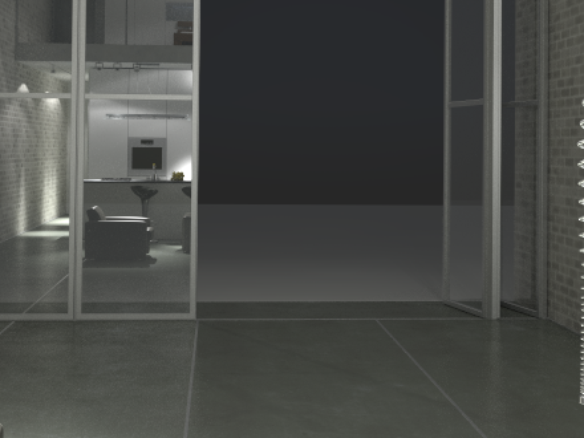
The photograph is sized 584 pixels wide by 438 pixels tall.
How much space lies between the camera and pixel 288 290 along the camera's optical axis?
13.1 m

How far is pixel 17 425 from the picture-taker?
674cm

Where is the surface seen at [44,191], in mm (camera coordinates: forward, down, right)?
(10620, -250, -2216)

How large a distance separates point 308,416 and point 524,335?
11.7 ft

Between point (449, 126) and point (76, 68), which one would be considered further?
point (449, 126)

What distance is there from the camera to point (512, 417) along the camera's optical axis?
22.9ft

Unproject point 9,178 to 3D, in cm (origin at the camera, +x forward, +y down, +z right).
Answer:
(1060, -37, -252)

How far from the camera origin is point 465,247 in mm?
11391

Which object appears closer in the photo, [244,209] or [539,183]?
[539,183]

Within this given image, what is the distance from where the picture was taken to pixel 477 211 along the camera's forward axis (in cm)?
1109

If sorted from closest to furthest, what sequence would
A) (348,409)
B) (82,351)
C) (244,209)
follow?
1. (348,409)
2. (82,351)
3. (244,209)

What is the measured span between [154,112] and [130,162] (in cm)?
50

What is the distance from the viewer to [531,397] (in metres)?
7.54

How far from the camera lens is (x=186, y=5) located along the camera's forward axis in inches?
417

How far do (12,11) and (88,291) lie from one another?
2603mm

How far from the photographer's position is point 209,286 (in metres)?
13.4

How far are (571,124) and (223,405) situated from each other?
453 cm

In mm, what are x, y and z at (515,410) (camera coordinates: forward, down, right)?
(7156, 1145, 1344)

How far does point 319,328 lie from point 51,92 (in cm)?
319

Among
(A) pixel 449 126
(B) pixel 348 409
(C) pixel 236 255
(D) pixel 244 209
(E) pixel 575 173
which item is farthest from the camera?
(D) pixel 244 209

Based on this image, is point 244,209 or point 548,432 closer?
point 548,432

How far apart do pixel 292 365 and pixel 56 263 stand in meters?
3.04

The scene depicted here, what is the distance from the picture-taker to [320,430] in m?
6.64
